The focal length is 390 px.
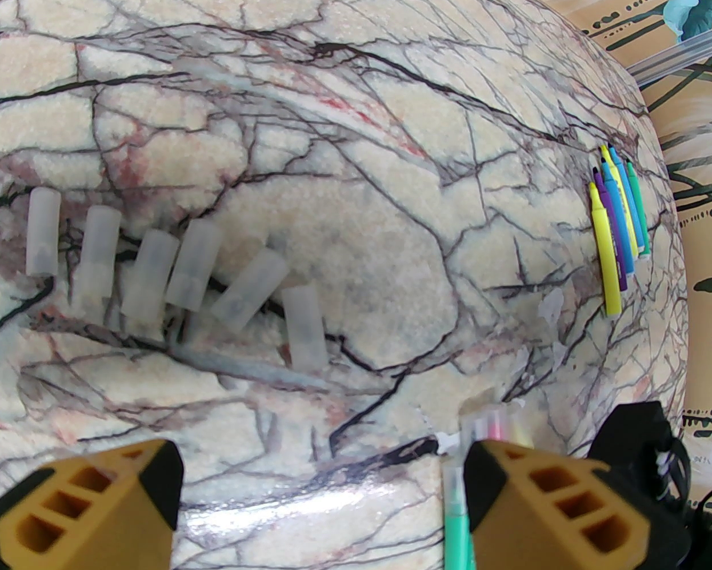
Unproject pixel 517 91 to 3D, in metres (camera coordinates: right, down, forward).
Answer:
(0.136, -0.156, 0.260)

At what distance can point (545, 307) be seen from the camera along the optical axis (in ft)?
0.797

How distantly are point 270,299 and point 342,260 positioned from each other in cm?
3.9

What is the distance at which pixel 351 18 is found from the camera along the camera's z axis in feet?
0.646

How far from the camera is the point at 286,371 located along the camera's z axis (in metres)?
0.163

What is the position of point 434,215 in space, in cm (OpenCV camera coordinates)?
(4.3, -3.8, 20.5)

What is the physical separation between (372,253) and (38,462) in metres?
0.193

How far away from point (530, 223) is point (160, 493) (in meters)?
0.258

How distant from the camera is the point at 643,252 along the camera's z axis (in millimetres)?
328

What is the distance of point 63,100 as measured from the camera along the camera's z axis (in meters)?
0.123

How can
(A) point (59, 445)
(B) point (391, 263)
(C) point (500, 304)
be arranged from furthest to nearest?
(C) point (500, 304)
(B) point (391, 263)
(A) point (59, 445)

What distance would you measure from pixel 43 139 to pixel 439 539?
309mm

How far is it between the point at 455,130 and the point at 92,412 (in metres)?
0.249

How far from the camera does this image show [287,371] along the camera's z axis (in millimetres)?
163

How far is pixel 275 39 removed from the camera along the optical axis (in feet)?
0.570

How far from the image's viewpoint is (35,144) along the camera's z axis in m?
0.117

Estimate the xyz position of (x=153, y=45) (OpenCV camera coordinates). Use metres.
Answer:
(-0.101, -0.123, 0.144)

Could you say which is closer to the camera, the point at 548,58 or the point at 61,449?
the point at 61,449

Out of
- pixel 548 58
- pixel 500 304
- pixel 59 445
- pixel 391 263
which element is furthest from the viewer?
pixel 548 58

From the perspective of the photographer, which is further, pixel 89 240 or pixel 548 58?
pixel 548 58

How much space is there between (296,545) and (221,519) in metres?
0.042

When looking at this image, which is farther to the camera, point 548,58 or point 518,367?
point 548,58

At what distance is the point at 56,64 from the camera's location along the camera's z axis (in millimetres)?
120
